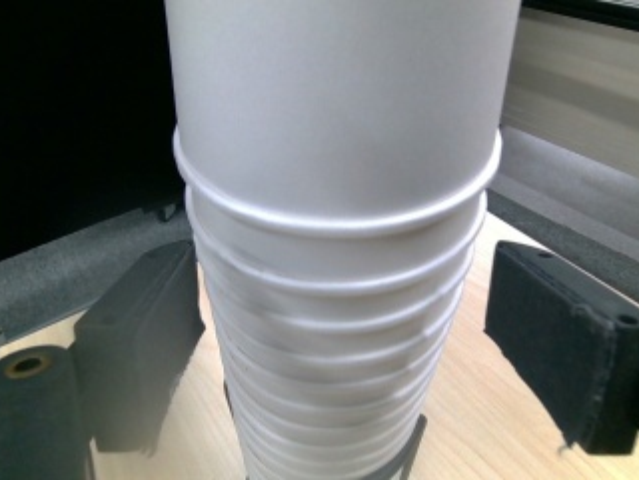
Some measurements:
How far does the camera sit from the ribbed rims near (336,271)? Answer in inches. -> 3.8 in
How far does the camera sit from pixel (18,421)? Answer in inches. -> 2.0 in
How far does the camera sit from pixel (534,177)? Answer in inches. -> 65.7 in
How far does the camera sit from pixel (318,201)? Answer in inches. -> 3.4 in
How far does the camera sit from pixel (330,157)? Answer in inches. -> 3.2 in
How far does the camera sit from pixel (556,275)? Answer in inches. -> 3.2 in
